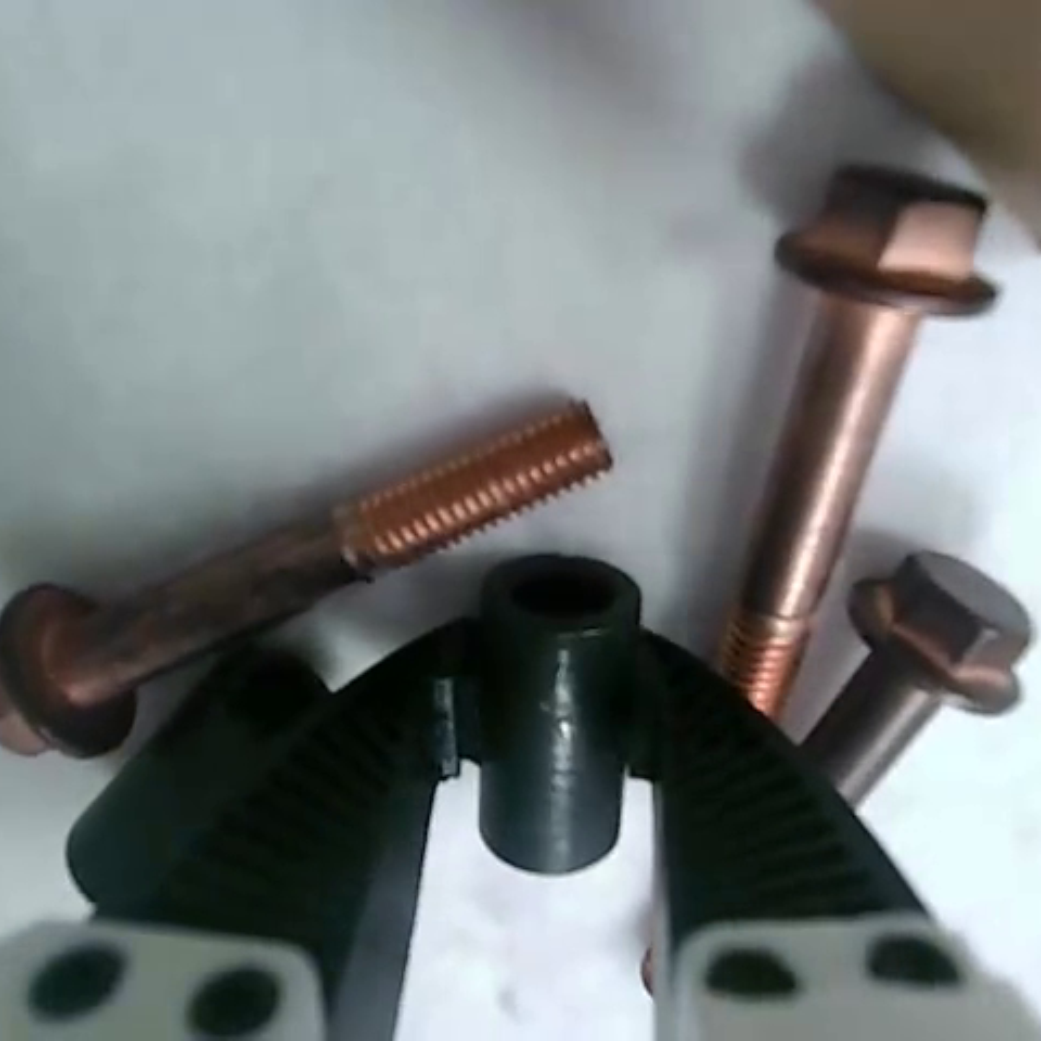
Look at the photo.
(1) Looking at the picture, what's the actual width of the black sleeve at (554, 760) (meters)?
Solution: 0.018 m
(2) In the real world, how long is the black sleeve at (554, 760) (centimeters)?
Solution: 3.9 cm
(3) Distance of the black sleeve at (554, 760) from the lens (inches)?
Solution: 4.4 in
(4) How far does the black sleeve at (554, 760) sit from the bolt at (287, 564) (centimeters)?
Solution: 3.7 cm
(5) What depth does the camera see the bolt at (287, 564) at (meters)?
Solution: 0.105 m
